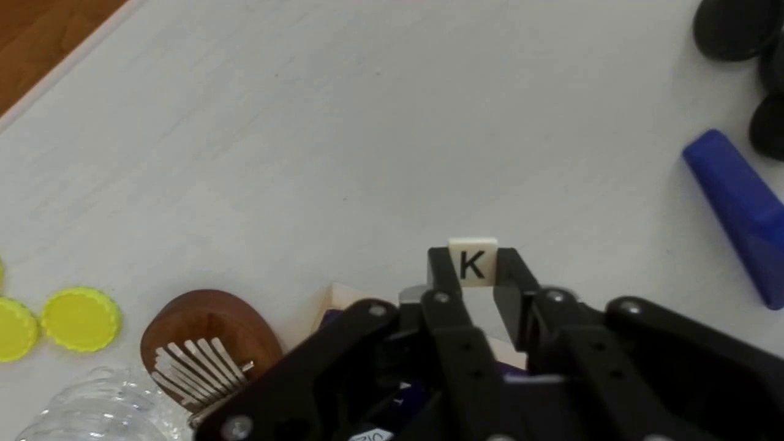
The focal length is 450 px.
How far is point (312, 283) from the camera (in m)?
0.206
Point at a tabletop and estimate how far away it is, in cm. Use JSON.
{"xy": [343, 134], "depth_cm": 18.3}
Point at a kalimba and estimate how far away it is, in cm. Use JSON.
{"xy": [244, 318], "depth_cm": 19.6}
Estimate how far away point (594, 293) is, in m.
0.215
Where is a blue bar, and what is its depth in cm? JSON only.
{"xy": [734, 215], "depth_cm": 18.9}
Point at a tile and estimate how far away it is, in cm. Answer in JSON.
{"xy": [481, 245], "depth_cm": 17.2}
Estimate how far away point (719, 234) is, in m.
0.206
